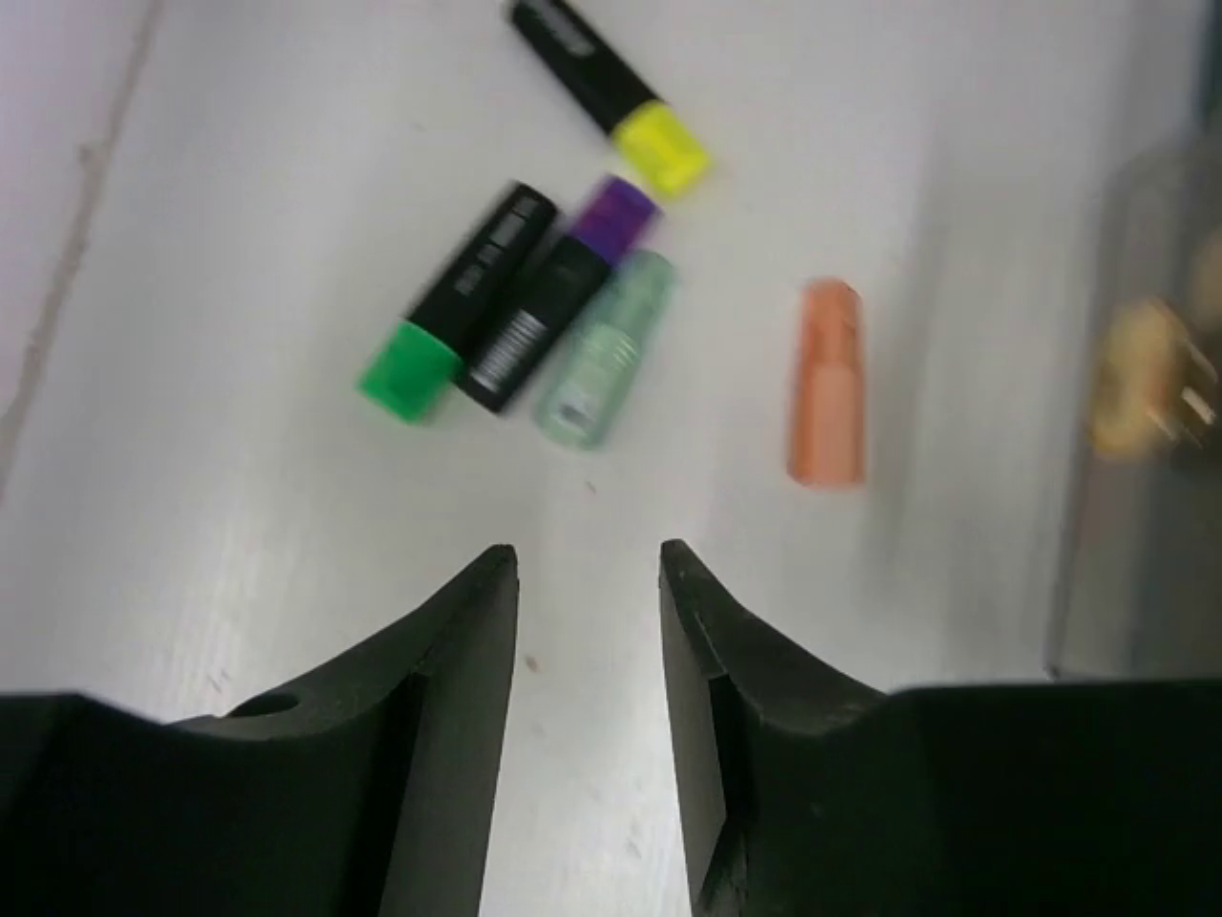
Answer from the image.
- How wide is the green highlighter at (579,409), so I know how far to open the claw, in cm? Roughly is fine. Leave out the unit.
= 3
- Compute the depth of the green highlighter at (579,409) in camera coordinates. Use cm. Roughly is fine. Leave out the unit.
= 28
- Grasp planning: width of the purple cap at (613,220), in cm? Roughly is fine. Leave out the unit.
= 2
- what length is the green highlighter at (579,409)
Use cm. Roughly is fine. Leave out the unit.
= 8
